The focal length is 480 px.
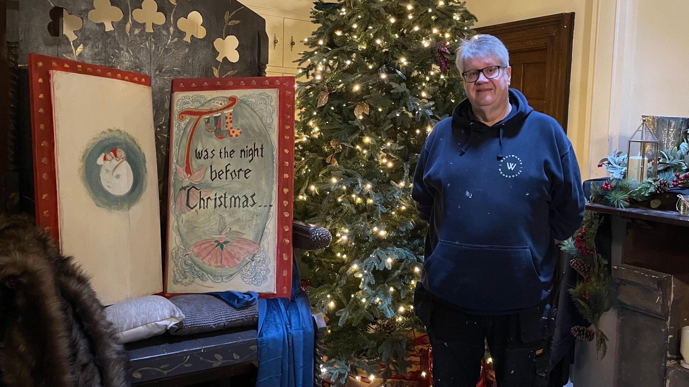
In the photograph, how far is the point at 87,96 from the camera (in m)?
1.58

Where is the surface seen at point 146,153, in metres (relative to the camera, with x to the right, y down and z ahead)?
(-0.73, -0.15, 1.76)

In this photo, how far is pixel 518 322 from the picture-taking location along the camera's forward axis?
1.45 metres

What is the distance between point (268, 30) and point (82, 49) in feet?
5.36

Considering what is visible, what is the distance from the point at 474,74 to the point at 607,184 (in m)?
0.94

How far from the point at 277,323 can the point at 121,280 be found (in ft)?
1.79

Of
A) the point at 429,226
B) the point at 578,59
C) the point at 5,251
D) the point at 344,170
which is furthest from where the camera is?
the point at 578,59

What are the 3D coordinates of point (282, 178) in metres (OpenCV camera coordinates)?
(-0.23, -0.05, 1.82)

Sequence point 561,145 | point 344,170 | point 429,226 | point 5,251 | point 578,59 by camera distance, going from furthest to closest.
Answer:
point 578,59 > point 344,170 > point 429,226 > point 561,145 > point 5,251

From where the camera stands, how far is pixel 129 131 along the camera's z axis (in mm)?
1695

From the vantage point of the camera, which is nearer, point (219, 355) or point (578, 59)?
point (219, 355)

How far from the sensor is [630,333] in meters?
1.99

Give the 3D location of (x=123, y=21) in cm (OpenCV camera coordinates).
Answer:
(-84, -66, 183)

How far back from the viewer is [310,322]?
1.67 m

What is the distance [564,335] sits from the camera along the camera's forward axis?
7.41 ft

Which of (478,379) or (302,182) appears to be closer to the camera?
(478,379)

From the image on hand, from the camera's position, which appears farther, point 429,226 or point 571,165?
point 429,226

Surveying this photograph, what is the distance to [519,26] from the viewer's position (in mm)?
3221

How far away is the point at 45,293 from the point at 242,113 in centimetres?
92

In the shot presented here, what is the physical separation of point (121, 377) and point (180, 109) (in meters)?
1.00

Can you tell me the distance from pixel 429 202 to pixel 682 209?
898 millimetres

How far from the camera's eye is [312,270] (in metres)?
2.66

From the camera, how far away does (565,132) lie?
10.1 feet
